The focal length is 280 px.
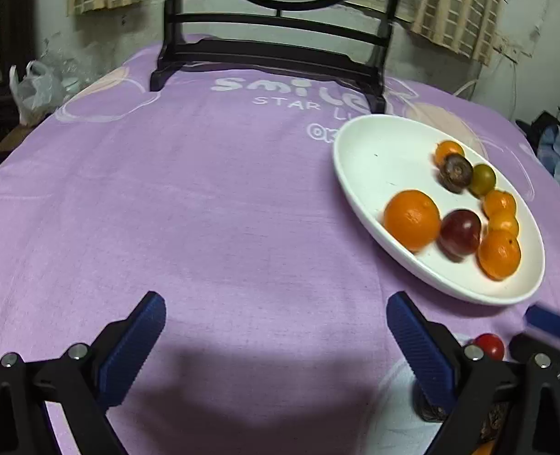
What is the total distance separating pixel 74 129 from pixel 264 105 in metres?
0.235

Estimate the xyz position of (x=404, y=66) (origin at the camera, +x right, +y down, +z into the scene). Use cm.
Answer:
(49.2, -62.2, 88.9)

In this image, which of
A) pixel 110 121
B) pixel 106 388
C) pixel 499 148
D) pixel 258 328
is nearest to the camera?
pixel 106 388

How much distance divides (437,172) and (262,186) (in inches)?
8.26

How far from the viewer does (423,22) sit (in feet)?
2.153

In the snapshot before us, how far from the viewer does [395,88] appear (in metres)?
0.454

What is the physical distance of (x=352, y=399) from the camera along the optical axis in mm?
135

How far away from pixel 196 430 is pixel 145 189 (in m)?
0.180

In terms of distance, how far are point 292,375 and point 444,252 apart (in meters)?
0.158

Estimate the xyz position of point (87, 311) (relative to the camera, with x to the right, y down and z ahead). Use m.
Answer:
(-0.119, 0.053, 0.139)

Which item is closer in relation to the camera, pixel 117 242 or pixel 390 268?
pixel 117 242

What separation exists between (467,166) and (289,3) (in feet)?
1.069

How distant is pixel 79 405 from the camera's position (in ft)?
0.141

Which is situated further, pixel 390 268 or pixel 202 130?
pixel 202 130

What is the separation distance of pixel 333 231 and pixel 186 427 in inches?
6.60

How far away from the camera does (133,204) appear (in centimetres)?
19.8

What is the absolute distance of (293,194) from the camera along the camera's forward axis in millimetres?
235

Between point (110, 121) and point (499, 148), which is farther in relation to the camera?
point (499, 148)

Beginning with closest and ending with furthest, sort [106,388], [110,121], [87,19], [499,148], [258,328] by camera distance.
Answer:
[106,388]
[258,328]
[110,121]
[499,148]
[87,19]

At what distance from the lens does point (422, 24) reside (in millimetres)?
664

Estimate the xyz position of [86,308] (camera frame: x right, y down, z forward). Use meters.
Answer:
(-0.119, 0.052, 0.140)

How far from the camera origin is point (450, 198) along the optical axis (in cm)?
26.3

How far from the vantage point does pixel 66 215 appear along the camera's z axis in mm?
176
